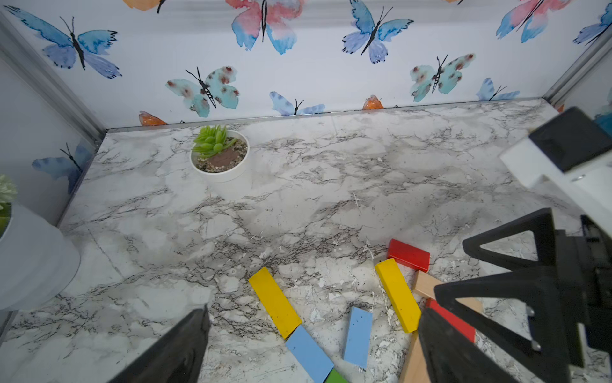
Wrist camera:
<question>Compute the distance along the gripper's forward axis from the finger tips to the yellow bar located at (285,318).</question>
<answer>About 0.125 m</answer>
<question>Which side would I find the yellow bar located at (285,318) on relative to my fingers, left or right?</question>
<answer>Left</answer>
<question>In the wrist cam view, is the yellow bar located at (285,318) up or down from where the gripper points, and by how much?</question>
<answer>Down 0.180 m</answer>
